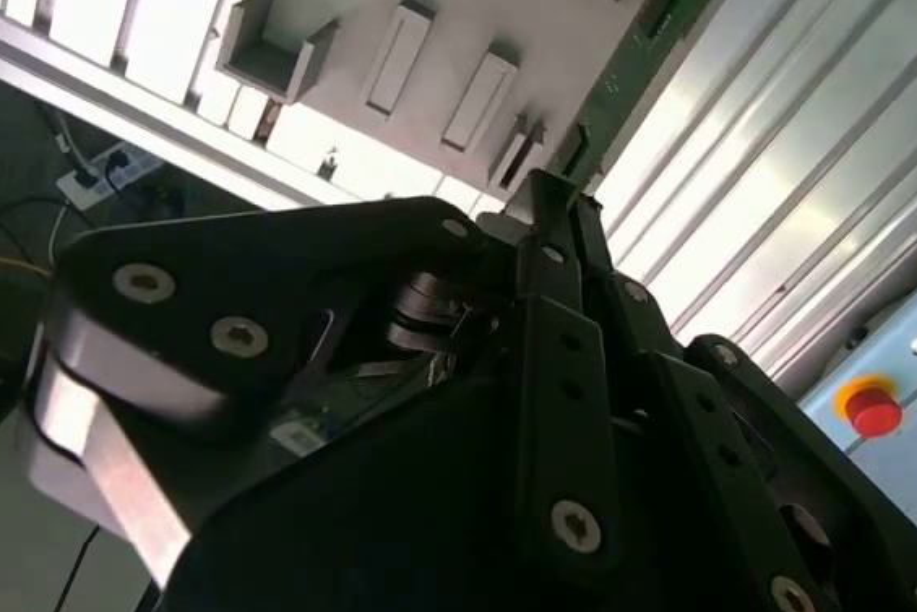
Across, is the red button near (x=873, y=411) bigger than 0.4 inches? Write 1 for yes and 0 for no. 1
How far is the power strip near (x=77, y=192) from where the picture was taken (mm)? approx. 1277 millimetres
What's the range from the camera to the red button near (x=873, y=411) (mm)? approx. 376 millimetres
